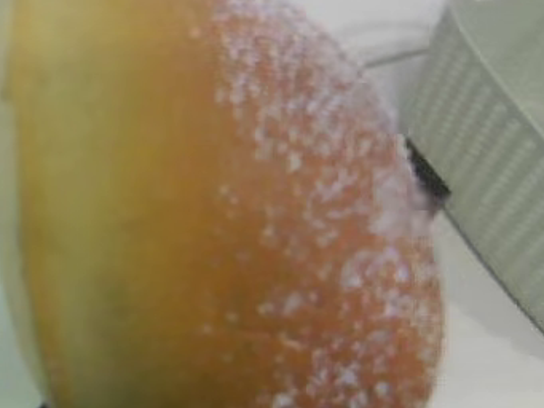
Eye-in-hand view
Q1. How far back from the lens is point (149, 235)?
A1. 0.079 meters

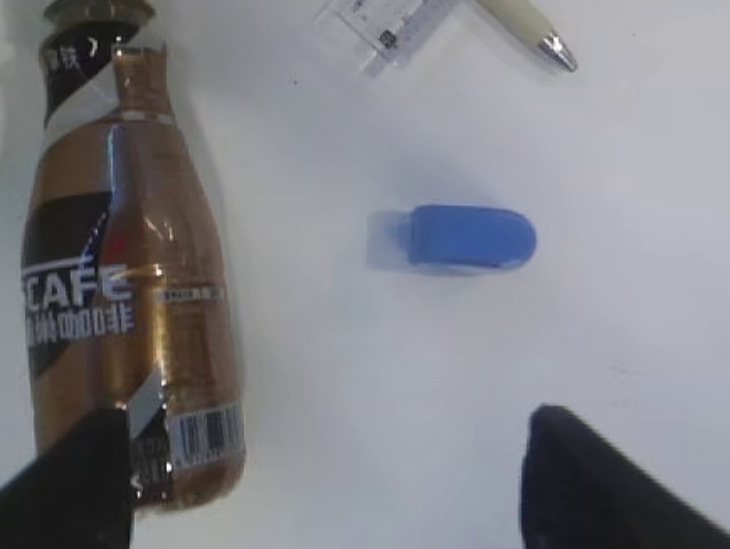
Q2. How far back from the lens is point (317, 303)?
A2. 0.286 meters

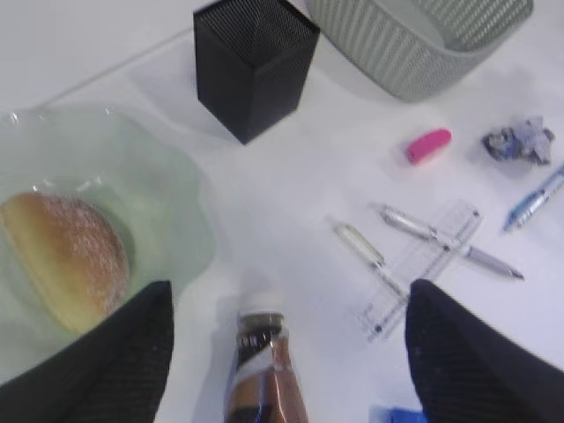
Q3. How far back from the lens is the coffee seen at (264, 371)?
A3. 0.289 meters

